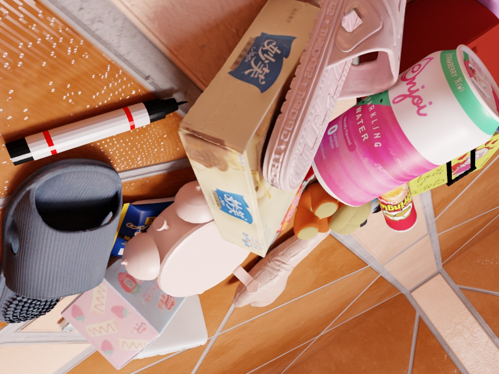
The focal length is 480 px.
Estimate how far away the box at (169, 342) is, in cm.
70.5
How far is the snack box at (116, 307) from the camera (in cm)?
56.7
